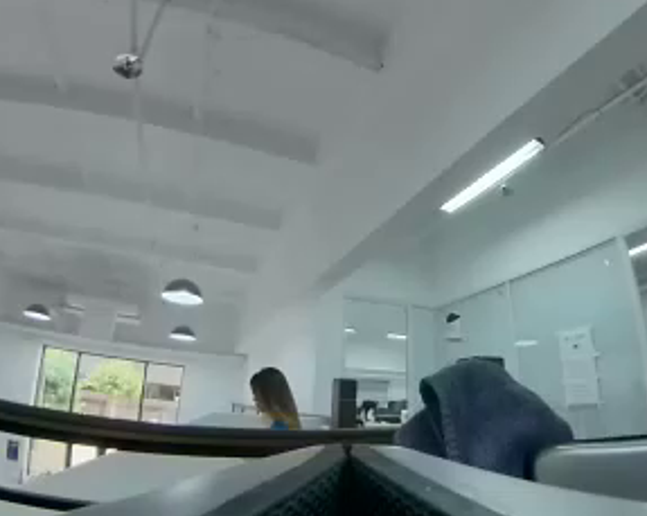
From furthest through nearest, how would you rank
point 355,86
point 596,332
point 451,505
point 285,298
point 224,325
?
point 224,325 > point 285,298 > point 355,86 > point 596,332 > point 451,505

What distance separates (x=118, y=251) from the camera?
602.5 cm

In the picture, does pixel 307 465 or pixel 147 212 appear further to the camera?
pixel 147 212

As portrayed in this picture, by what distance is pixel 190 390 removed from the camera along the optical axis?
6963mm

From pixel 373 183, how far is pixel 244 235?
3.740 m

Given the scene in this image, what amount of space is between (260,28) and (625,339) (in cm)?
442.9

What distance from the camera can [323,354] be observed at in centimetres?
431.1

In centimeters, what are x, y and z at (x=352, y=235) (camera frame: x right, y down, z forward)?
(26.7, -20.9, 311.3)

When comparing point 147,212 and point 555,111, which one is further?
point 147,212

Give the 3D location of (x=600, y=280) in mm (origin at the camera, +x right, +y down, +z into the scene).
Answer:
(2881, 190, 2918)

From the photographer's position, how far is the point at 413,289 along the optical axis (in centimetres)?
524.9

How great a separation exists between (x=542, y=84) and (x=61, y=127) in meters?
5.156

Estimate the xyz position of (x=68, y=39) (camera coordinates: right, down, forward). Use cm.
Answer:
(-263.8, -229.1, 281.1)

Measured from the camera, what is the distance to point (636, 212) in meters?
2.623

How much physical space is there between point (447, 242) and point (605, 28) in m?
4.239

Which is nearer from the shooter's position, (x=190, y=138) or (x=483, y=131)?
(x=483, y=131)

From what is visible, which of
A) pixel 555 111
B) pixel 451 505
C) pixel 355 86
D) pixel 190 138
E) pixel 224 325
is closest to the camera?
pixel 451 505

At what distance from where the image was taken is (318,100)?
3.790 meters

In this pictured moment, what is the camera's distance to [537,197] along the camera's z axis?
372.5cm

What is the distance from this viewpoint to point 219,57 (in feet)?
10.650

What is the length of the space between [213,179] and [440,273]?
378.4 centimetres

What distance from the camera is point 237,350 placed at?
7.468 meters

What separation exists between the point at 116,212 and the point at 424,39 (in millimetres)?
5305
